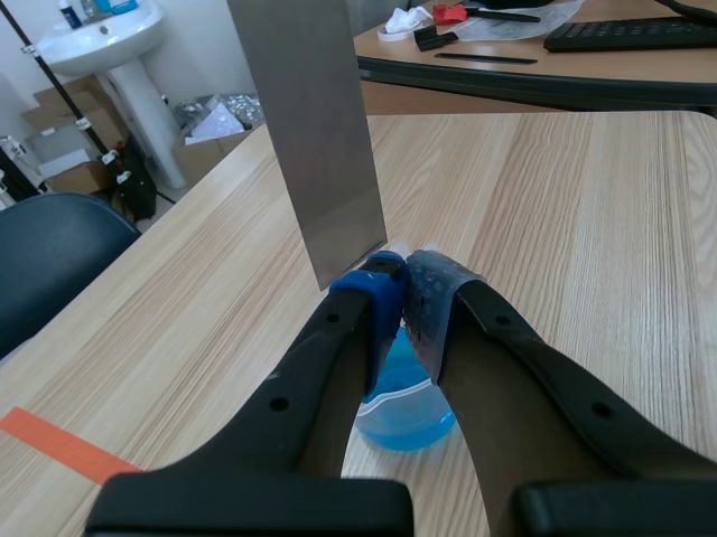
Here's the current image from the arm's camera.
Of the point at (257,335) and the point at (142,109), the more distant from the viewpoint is the point at (142,109).
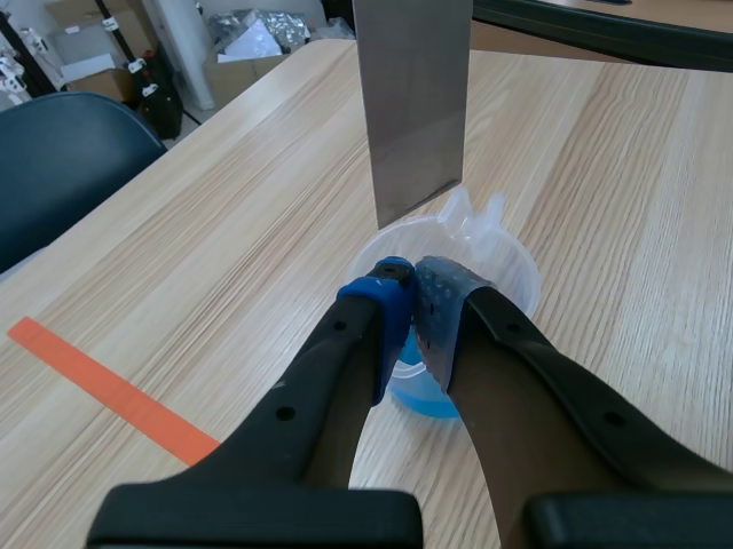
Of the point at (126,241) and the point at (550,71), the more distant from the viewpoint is the point at (550,71).
